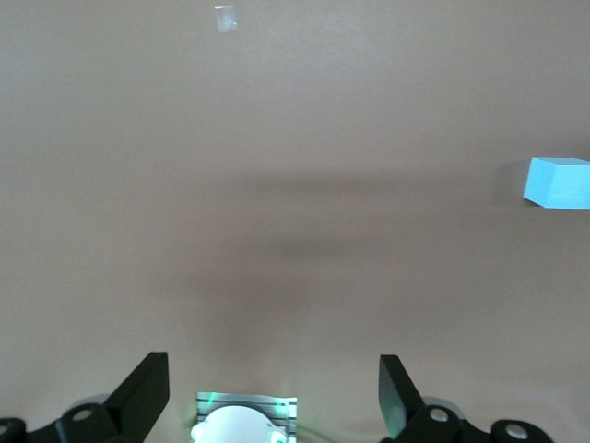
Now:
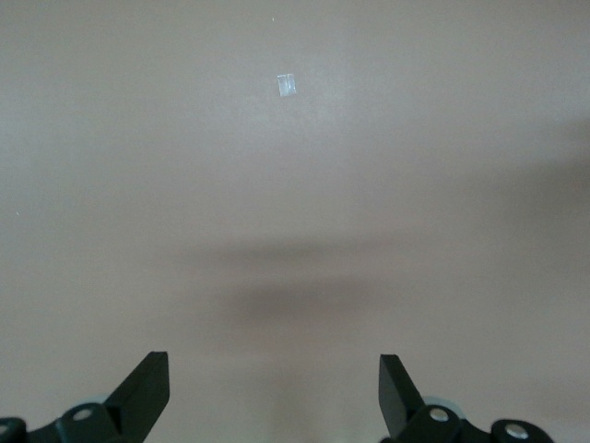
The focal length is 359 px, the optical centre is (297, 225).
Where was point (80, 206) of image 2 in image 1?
[13, 145]
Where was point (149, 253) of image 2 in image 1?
[88, 198]
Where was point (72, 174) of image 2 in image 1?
[0, 110]
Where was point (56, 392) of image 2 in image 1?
[12, 324]
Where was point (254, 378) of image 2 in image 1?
[198, 325]
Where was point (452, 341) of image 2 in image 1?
[394, 304]
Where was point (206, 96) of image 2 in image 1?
[137, 28]
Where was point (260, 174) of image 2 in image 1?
[198, 121]
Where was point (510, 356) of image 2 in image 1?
[452, 321]
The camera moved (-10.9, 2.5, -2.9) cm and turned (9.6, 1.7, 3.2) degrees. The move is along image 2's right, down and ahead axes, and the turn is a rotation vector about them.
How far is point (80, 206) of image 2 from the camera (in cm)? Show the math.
In image 1: (13, 145)
Lens distortion: small
Corrected for the turn = (13, 145) rotated by (-9.6, -1.7, -3.2) degrees = (-1, 221)
Shift in x = -1 − 80 = -81 px
Pixels from centre = -1 − 297 = -298 px
Depth = (focal length × move right − pixels from centre × move ahead) / shift = (359 × (-10.9) − (-298) × (-2.9)) / (-81) = (-3913.1 − 864.2) / (-81) = -4777.3 / (-81) = 59.0 cm
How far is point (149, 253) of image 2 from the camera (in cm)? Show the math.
In image 1: (88, 198)
Lens distortion: small
Corrected for the turn = (88, 198) rotated by (-9.6, -1.7, -3.2) degrees = (73, 271)
Shift in x = 73 − 149 = -76 px
Pixels from centre = 73 − 297 = -224 px
Depth = (focal length × move right − pixels from centre × move ahead) / shift = (359 × (-10.9) − (-224) × (-2.9)) / (-76) = (-3913.1 − 649.6) / (-76) = -4562.7 / (-76) = 60.0 cm
